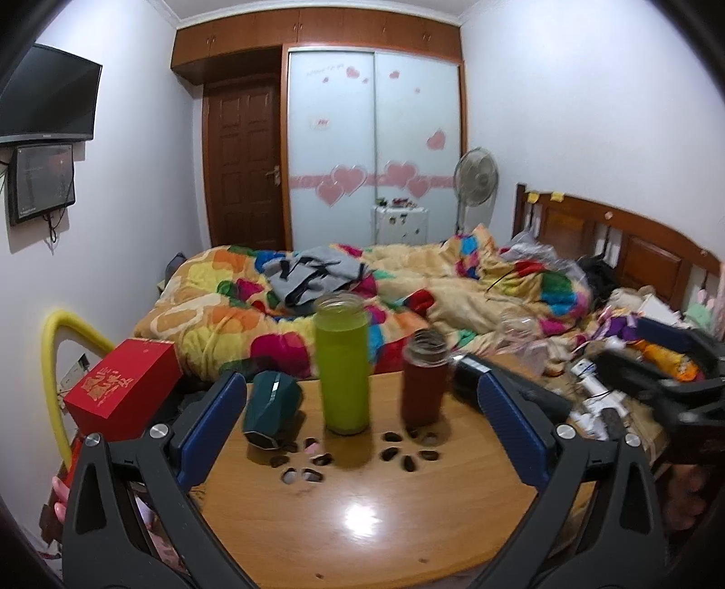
Tell me the distance between the tall green bottle seen at x=343, y=363 and the brown bottle seen at x=424, y=378. Answer: 98 millimetres
Tell me the distance between the dark green faceted cup seen at x=271, y=413 and the wooden table seen at x=363, y=512. Answer: 155 millimetres
Tell me the distance between point x=447, y=398 and point x=536, y=177. Answer: 1659 millimetres
Tell me the distance between point x=124, y=297 and point x=352, y=94. Answer: 2192 millimetres
